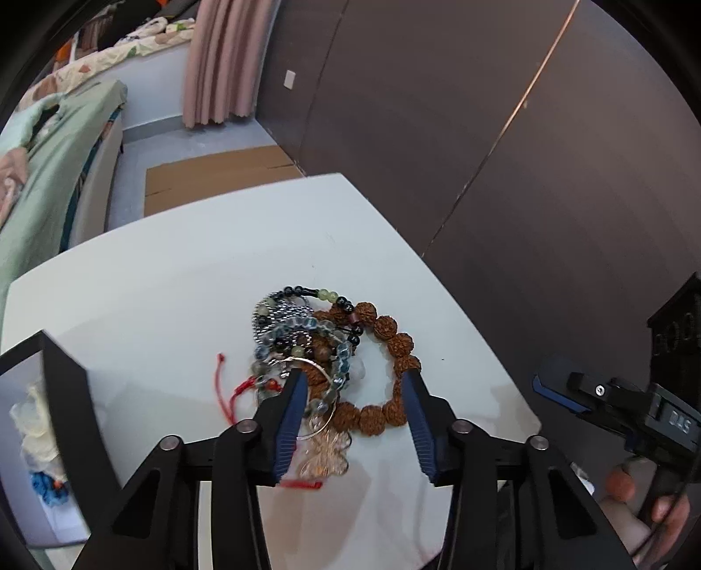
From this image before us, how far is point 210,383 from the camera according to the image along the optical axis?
14.9 centimetres

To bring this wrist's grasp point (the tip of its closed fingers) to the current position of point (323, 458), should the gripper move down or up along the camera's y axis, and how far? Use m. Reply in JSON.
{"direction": "down", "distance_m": 0.059}

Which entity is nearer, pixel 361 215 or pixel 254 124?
pixel 361 215

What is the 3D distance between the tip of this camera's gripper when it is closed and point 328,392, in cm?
2.7

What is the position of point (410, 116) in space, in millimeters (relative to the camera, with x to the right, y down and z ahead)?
(149, -482, 558)

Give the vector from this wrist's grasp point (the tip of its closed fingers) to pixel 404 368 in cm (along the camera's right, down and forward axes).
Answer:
(3.6, 0.9, 4.9)

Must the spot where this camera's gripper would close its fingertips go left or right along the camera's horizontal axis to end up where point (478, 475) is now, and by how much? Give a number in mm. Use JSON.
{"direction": "right", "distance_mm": 34}

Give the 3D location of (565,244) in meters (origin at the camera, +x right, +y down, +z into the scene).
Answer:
(0.405, -0.114, 0.387)

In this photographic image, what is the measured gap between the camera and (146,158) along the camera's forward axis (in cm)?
88.6

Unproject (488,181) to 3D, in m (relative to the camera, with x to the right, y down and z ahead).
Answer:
(0.288, -0.261, 0.477)

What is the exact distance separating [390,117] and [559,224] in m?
0.51

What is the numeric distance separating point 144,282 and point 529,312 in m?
0.64

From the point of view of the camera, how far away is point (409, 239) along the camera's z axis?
28.47 inches

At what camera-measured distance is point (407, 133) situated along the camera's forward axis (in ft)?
1.94

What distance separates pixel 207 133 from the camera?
1.12 meters

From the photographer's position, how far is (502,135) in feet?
1.33

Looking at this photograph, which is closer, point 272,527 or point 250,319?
point 272,527

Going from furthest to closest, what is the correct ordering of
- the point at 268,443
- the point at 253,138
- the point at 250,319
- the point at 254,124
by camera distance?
the point at 254,124, the point at 253,138, the point at 250,319, the point at 268,443

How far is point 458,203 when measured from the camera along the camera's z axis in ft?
1.83

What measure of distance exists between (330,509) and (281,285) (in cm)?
16.3

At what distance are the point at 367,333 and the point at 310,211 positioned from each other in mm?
141

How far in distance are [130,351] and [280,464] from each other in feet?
0.49

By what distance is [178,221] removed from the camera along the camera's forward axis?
209 millimetres

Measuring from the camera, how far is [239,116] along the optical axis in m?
1.30

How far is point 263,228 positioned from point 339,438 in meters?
0.19

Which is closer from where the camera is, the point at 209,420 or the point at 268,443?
the point at 268,443

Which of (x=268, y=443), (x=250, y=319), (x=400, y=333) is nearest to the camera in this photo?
(x=268, y=443)
